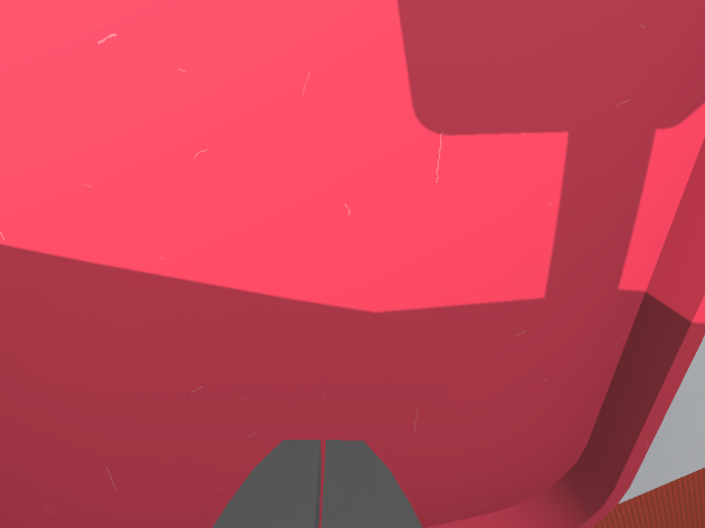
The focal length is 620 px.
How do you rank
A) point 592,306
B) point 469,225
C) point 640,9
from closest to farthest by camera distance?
point 640,9 → point 469,225 → point 592,306

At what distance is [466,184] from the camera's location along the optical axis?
0.384ft

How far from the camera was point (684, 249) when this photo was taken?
133 millimetres

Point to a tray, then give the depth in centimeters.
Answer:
[316,239], 11.7 centimeters

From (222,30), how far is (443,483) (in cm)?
14.2

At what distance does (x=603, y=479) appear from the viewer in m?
0.179

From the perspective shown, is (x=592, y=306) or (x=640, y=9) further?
(x=592, y=306)

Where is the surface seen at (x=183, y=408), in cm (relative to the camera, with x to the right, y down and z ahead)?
(-3.8, 3.2, 13.7)

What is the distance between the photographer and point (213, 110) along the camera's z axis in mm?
97

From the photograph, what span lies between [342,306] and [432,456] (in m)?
0.066

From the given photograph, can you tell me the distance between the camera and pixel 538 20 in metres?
0.100

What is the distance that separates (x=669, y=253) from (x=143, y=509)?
0.141 metres

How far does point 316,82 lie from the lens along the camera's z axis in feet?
0.321

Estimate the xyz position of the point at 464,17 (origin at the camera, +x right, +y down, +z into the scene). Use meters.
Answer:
(0.017, -0.039, 0.097)

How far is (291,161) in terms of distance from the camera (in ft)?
0.346

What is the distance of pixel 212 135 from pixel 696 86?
0.290ft

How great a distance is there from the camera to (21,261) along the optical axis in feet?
0.346
